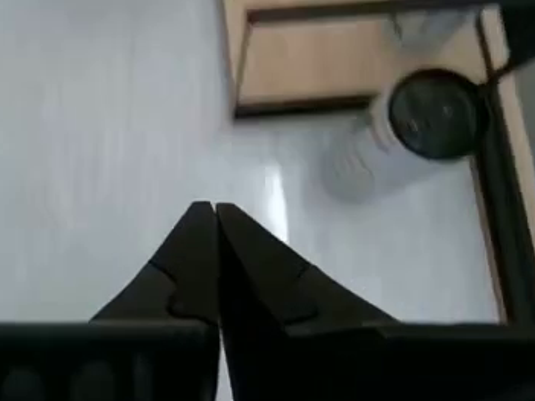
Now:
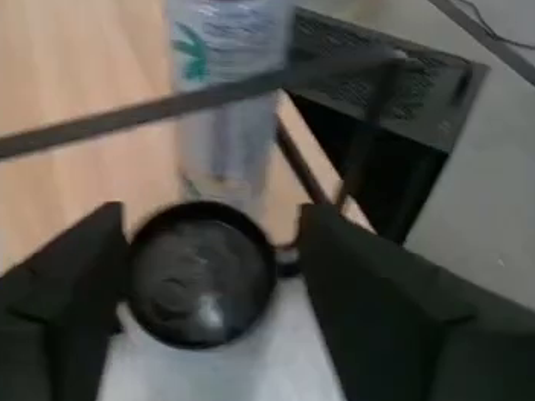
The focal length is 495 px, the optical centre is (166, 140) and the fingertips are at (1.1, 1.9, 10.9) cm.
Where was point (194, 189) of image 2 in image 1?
[399, 31]
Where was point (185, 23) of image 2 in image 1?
out of view
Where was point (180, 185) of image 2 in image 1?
[390, 26]
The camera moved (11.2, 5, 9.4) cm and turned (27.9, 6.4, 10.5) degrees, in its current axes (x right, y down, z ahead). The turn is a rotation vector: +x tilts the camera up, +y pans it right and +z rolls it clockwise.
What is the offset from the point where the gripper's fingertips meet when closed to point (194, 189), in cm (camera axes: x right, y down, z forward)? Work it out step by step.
Same point in image 1: (399, 31)
Lens distortion: small
With the camera's turn undone = (399, 31) rotated by (-27.9, -6.4, -10.5) degrees = (333, 241)
Disparity in x = 333 - 194 = 139 px
Pixels from centre = 333 - 166 = 167 px
Depth = (focal length × move right - pixels from centre × move ahead) / disparity = (495 × 11.2 - 167 × 9.4) / 139 = (5544 - 1569.8) / 139 = 3974.2 / 139 = 28.6 cm
Right of the camera = (x - centre x) × depth / focal length = (194 - 166) × 28.6 / 495 = 1.6 cm
Down from the camera = (y - centre y) × depth / focal length = (189 - 140) × 28.6 / 495 = 2.8 cm
From the fingertips = (right, down, depth) - fingertips = (1.6, 2.8, 28.6) - (1.1, 1.9, 10.9) = (0.5, 0.9, 17.7) cm
If I closed now, would that point be between the fingertips? no
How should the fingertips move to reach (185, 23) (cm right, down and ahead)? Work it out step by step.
Same point in image 1: out of view, so can't triangulate
Estimated depth ≈ 20.8 cm
Right of the camera = (x - centre x) × depth / focal length = (185 - 166) × 20.8 / 495 = 0.8 cm
Down from the camera = (y - centre y) × depth / focal length = (23 - 140) × 20.8 / 495 = -4.9 cm
From the fingertips = (right, down, depth) - fingertips = (0.8, -4.9, 20.8) - (1.1, 1.9, 10.9) = (-0.3, -6.8, 9.9) cm
If I closed now, would that point be between the fingertips? no
